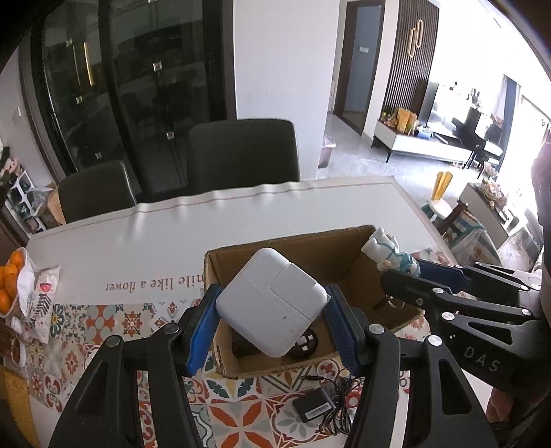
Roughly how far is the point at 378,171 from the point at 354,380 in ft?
7.23

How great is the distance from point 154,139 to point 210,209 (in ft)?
3.72

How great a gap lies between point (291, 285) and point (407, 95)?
2.94 meters

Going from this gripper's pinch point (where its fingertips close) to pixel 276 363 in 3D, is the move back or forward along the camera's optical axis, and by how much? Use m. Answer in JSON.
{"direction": "forward", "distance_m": 0.154}

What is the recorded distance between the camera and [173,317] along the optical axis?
337 mm

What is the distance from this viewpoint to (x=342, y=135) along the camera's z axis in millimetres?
2568

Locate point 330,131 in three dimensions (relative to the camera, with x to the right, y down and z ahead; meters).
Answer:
(0.799, -1.436, 2.626)

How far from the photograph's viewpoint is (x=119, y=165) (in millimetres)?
487

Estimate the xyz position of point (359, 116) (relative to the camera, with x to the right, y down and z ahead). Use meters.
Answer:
(1.380, -1.888, 2.822)

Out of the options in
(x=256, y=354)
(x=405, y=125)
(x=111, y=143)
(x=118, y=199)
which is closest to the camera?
(x=256, y=354)

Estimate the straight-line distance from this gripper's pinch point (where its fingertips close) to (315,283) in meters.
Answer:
0.04

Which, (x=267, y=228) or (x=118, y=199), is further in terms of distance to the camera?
(x=118, y=199)

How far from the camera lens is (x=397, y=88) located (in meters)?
1.74

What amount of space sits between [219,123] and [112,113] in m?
1.07

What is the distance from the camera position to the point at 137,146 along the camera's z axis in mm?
1194

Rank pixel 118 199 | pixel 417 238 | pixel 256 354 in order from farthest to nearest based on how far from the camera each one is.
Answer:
pixel 118 199 → pixel 417 238 → pixel 256 354

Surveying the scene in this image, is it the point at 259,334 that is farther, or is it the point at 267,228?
the point at 267,228

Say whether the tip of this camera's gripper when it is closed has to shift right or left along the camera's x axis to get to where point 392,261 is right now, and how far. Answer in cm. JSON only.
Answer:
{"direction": "right", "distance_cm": 8.5}

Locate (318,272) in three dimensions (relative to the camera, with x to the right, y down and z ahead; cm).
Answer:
(7.6, 6.4, 34.8)

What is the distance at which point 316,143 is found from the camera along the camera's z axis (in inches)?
56.04

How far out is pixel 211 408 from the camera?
0.785 feet

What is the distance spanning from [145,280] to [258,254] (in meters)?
0.39

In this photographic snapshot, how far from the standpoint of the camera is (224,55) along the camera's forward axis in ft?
2.69

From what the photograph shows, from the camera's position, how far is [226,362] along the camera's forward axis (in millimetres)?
198

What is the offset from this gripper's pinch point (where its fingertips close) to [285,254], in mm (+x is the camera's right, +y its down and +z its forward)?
(17, -8, 153)

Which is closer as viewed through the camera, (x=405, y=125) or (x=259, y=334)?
(x=259, y=334)

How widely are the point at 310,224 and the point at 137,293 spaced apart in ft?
1.36
